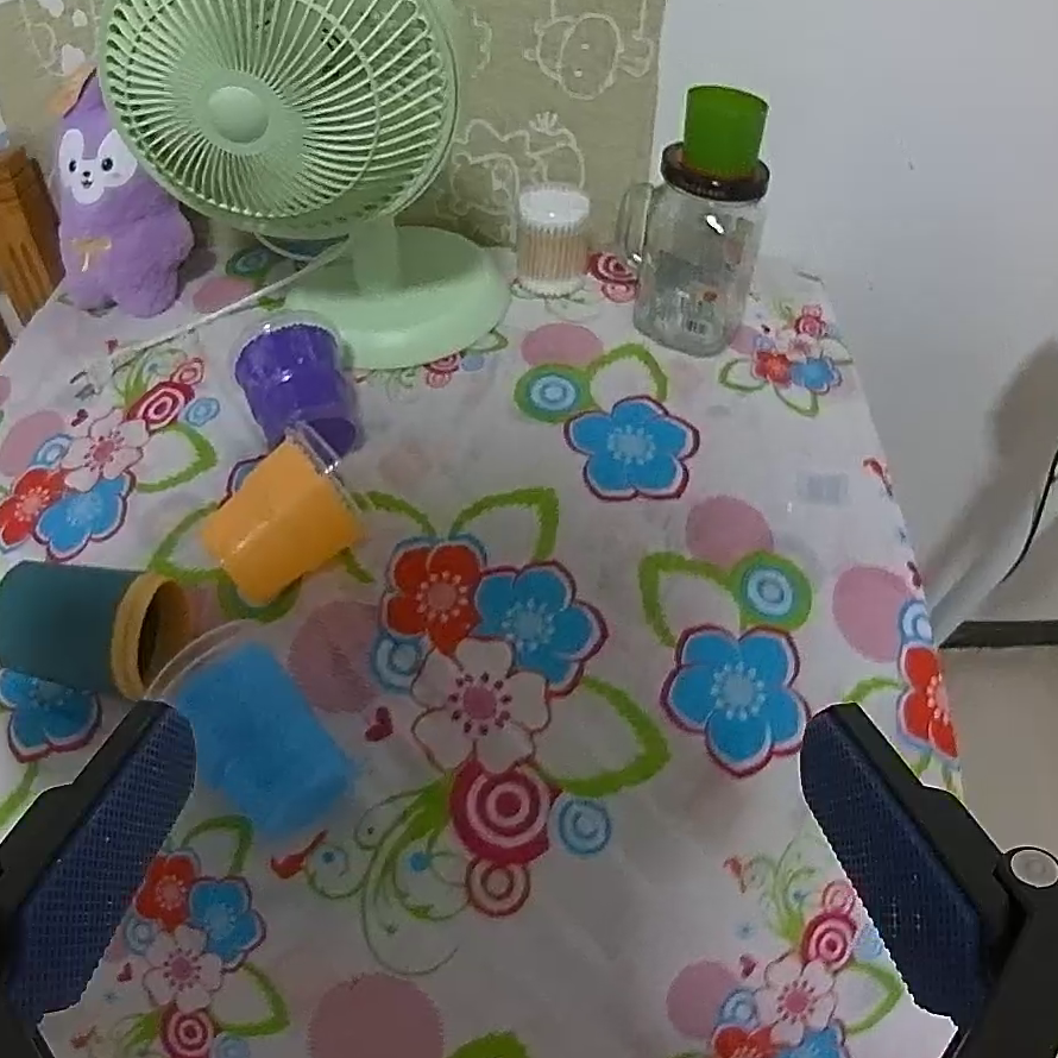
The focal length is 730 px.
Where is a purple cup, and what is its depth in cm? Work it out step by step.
Location: (294, 377)
Opposite edges: (248, 405), (347, 374)
Size in the image = √((347 - 248)² + (405 - 374)²) = 104 px
Real size ≈ 6.5 cm
Distance = focal length · real size / size in the image = 730 · 6.5 / 104 = 45.6 cm
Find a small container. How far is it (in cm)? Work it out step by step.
Location: (550, 215)
Opposite edges: (515, 238), (588, 242)
Size in the image = √((588 - 515)² + (242 - 238)²) = 73 px
Real size ≈ 5.6 cm
Distance = focal length · real size / size in the image = 730 · 5.6 / 73 = 56.0 cm
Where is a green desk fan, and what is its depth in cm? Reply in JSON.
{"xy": [279, 55], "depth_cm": 30.1}
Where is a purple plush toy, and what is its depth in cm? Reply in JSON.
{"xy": [121, 226], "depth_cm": 51.5}
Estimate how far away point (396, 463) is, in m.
0.458
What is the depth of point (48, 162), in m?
0.564
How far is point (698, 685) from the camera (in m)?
0.359
